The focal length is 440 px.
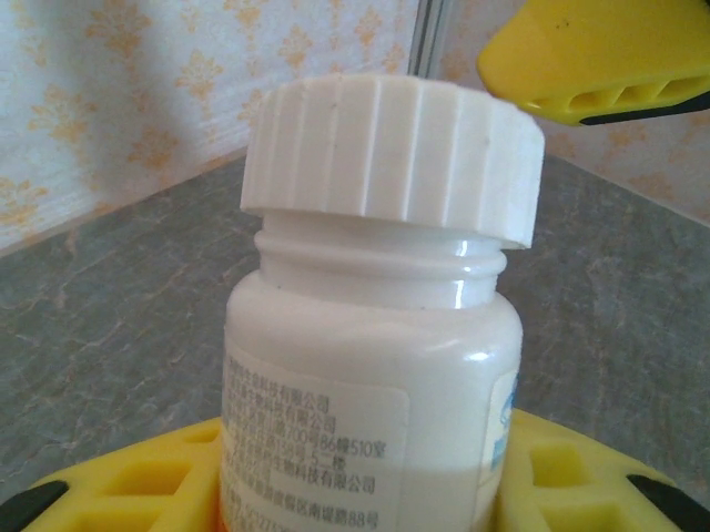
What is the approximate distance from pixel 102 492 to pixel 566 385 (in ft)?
1.197

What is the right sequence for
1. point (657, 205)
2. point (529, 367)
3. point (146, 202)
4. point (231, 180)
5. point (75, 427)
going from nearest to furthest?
1. point (75, 427)
2. point (529, 367)
3. point (146, 202)
4. point (231, 180)
5. point (657, 205)

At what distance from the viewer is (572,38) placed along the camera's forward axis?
0.379ft

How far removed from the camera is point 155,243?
425mm

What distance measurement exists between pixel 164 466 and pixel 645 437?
372 millimetres

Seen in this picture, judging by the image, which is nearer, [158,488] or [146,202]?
[158,488]

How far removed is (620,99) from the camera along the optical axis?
0.123 m

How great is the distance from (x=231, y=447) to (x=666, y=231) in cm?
59.7

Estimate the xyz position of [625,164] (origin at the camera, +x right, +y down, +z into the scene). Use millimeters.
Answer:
(401, -149, 629)

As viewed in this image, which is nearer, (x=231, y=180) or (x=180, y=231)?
(x=180, y=231)

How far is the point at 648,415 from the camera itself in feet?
1.109

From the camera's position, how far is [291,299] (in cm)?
5.7

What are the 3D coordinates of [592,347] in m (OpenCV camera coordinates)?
(0.214, 0.071, 0.380)

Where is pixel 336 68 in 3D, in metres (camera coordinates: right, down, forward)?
(-0.019, -0.287, 0.626)

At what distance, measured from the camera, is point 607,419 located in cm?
33.3

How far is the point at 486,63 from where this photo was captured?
0.120 metres

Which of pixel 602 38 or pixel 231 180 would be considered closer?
pixel 602 38

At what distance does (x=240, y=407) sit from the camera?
0.059 metres

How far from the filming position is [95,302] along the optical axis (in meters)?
0.370

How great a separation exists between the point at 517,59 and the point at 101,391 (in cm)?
33.4

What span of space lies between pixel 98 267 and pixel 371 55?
498 mm

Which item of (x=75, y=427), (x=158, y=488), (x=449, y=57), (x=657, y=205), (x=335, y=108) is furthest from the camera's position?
(x=449, y=57)

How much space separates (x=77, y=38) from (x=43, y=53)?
30 mm
